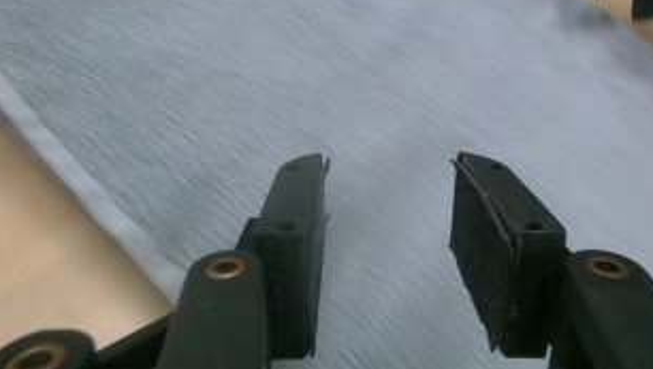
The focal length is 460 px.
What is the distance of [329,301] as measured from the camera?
0.477 ft

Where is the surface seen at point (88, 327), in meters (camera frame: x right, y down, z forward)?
(-0.062, 0.037, 0.126)

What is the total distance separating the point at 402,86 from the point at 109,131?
12.7 cm

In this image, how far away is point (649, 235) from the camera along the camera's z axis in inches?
8.63

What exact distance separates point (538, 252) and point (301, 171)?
0.05 metres

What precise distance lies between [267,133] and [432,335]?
9.4 cm

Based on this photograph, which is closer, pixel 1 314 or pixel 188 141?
pixel 1 314

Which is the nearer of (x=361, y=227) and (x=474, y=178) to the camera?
(x=474, y=178)

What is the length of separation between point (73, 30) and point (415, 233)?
0.491ft

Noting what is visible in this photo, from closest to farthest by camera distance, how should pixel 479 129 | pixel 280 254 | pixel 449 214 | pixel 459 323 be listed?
pixel 280 254
pixel 459 323
pixel 449 214
pixel 479 129

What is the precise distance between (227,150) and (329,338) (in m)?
0.08

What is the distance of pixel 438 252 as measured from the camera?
17.2cm

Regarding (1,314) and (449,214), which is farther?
(449,214)

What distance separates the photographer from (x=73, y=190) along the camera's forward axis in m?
0.14

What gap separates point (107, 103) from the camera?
0.539ft

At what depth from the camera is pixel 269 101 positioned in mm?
188

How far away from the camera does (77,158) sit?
14.9cm

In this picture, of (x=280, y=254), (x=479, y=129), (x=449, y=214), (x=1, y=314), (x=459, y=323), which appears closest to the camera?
(x=280, y=254)

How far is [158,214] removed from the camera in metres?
0.15

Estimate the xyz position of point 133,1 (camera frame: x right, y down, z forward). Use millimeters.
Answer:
(-81, -77, 193)

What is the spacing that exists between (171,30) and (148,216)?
87 millimetres

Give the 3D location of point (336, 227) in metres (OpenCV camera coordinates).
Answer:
(0.004, 0.015, 0.166)

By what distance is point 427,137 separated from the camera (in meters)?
0.21
